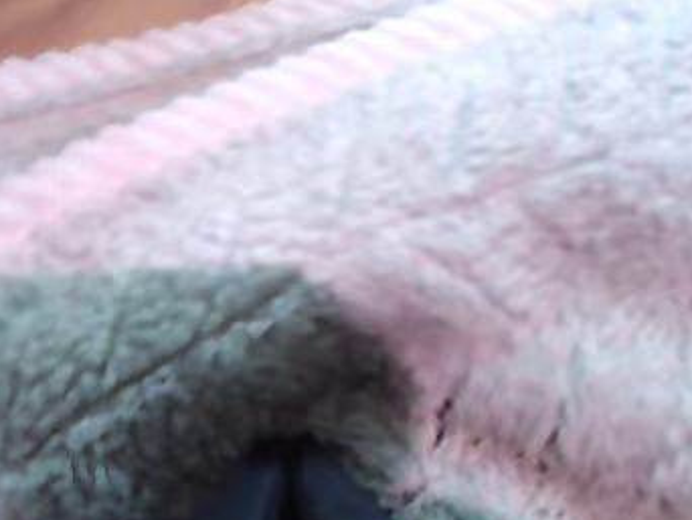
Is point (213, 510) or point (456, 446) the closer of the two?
point (213, 510)

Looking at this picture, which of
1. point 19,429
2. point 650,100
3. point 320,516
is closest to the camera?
point 320,516

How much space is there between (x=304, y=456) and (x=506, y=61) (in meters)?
0.075

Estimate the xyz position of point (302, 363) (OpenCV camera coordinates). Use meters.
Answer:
(-0.006, 0.015, 0.132)

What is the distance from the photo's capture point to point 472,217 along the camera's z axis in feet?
0.468

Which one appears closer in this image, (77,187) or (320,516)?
(320,516)

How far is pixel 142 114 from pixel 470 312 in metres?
0.063

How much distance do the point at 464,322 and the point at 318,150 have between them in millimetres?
36

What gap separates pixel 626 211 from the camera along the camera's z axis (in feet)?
0.469

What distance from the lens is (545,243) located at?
5.55 inches

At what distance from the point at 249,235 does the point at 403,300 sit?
0.026 m

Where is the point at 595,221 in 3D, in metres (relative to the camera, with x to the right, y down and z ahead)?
(0.037, -0.006, 0.142)

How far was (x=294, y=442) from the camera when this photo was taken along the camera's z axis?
13.0cm

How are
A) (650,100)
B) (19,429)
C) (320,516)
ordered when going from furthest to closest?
1. (650,100)
2. (19,429)
3. (320,516)

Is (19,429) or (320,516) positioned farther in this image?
(19,429)

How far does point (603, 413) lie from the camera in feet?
0.427

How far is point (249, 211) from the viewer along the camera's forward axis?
143 millimetres

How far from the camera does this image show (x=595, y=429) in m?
0.129

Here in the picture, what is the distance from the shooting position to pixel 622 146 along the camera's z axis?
148 mm

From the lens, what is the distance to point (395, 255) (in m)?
0.139

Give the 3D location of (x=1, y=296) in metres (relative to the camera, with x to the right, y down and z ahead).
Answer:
(-0.053, 0.006, 0.137)

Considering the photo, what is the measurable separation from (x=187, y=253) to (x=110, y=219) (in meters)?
0.014
